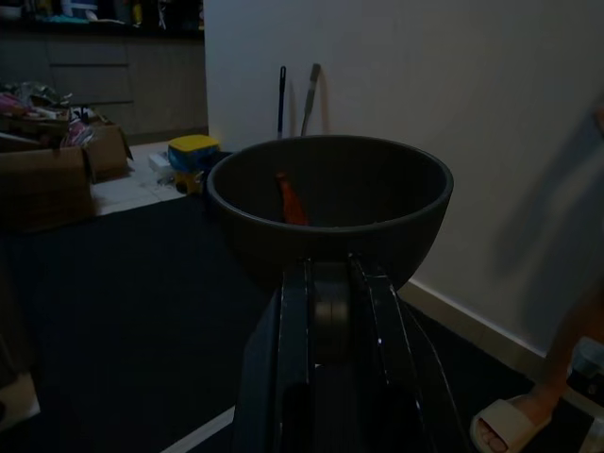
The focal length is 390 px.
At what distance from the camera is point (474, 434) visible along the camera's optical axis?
889mm

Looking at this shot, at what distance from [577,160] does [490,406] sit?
2.011 feet

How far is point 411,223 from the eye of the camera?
11.6 cm

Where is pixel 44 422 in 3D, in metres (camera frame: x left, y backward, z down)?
(0.578, -0.852, 0.442)

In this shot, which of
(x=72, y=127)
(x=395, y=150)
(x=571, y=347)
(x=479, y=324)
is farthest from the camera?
(x=72, y=127)

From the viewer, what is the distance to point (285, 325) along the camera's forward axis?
7.3cm

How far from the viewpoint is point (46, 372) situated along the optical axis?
958 mm

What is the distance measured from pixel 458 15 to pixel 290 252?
106.1 cm

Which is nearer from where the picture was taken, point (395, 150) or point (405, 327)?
point (405, 327)

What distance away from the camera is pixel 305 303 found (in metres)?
0.080

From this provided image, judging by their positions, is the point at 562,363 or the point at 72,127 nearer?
the point at 562,363

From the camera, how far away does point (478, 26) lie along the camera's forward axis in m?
0.924

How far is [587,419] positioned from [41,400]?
1.306m

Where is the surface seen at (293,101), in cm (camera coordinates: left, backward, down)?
(4.0, -146.3, -46.9)

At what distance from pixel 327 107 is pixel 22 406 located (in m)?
1.199

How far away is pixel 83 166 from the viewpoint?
1590 mm

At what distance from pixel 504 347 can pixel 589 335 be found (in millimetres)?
307

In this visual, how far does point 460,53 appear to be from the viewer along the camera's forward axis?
38.12 inches

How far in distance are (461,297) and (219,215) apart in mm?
1159

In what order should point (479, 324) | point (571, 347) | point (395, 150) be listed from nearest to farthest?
point (395, 150)
point (571, 347)
point (479, 324)

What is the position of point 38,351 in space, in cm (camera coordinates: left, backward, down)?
(70.5, -101.2, 33.7)

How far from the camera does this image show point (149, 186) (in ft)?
6.656

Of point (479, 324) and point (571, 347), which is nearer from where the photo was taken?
point (571, 347)
